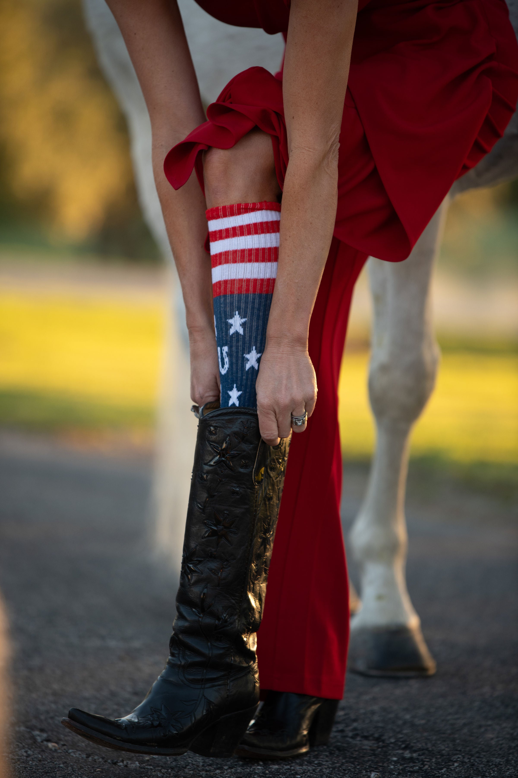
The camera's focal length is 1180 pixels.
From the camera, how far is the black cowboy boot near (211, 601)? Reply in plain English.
The black cowboy boot near (211, 601) is at a depth of 4 feet.
